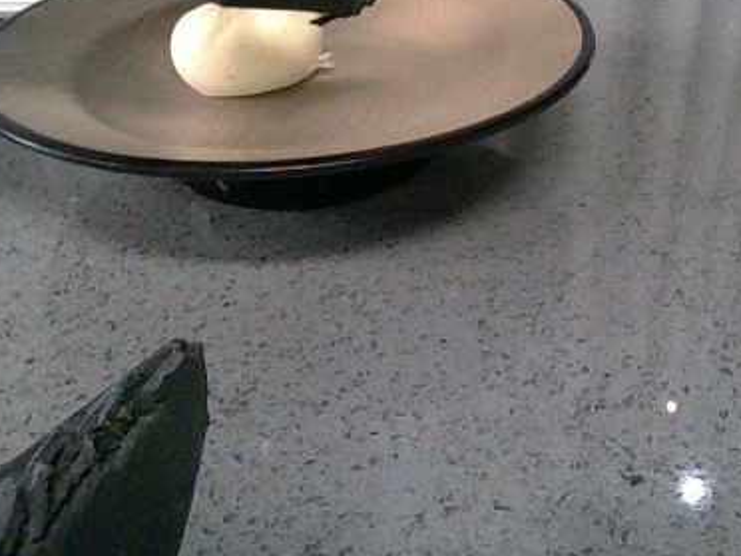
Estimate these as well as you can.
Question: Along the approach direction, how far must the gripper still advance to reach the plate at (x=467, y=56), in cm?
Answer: 23.9 cm.

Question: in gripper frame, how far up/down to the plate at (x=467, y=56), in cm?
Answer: 4.9 cm down.

